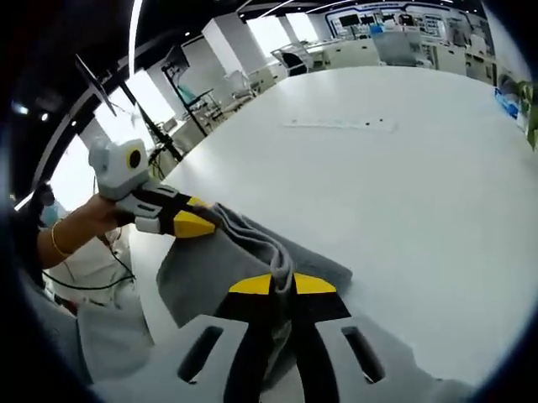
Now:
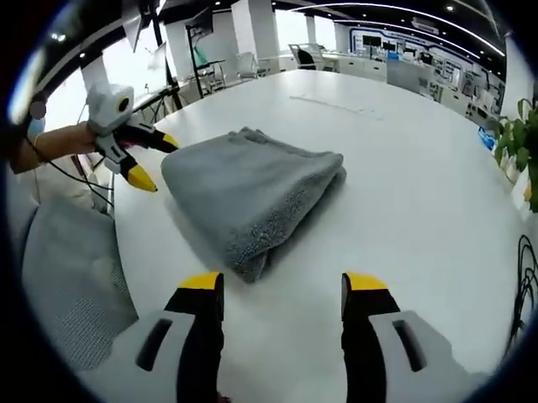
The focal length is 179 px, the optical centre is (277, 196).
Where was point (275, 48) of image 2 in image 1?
[260, 57]
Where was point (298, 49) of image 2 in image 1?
[282, 53]
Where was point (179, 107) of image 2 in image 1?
[179, 158]
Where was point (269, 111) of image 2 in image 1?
[261, 159]
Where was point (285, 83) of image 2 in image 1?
[275, 104]
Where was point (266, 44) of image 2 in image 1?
[250, 57]
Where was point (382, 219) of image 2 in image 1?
[403, 323]
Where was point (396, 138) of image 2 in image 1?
[421, 163]
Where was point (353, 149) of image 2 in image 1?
[369, 211]
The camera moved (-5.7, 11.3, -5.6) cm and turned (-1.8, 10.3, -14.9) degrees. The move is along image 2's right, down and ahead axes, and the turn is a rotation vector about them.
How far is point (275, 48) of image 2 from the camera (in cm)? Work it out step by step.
In image 1: (260, 57)
Lens distortion: too large to triangulate
Depth by eye ≈ 338.7 cm
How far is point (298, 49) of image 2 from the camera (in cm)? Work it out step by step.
In image 1: (282, 53)
Lens distortion: too large to triangulate
Depth by eye ≈ 192.0 cm
